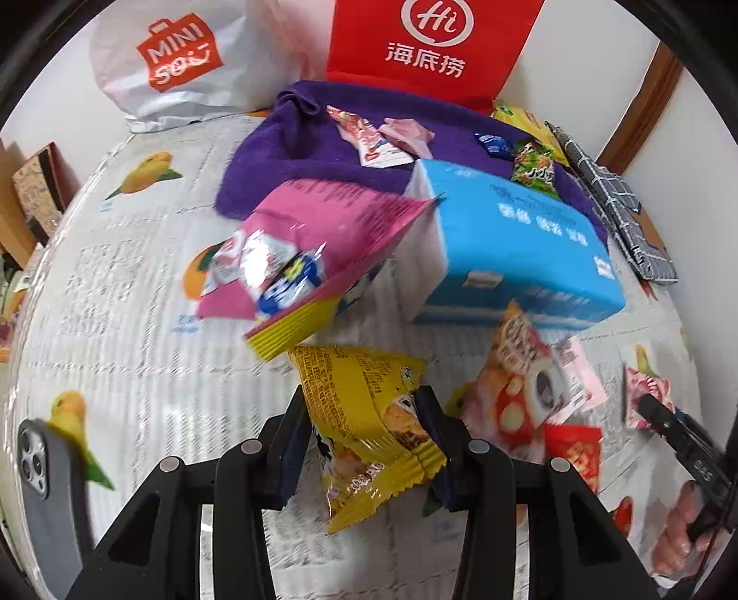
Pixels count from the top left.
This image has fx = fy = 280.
Depth to point x=565, y=237, please. Reply in plain English. -> Along the camera's viewing axis, point x=565, y=237 is 13.4cm out.
Checking: how far is point x=421, y=144 from point x=144, y=263? Reply in plain English. -> A string stretched from point x=421, y=144 to point x=144, y=263 would measure 23.6cm.
Compute the depth of point x=579, y=380 in camera coordinates. Reply in plain English. -> From where the picture was taken, point x=579, y=380 is about 14.0cm away.
how far away is point x=391, y=561 from the camera in this shot
Reply in plain English. -> The estimated depth of point x=391, y=561 from the camera is 9.4cm.
Estimate the camera's range to point x=144, y=263. Reply in plain English. -> The camera sees point x=144, y=263 at a depth of 14.4cm.
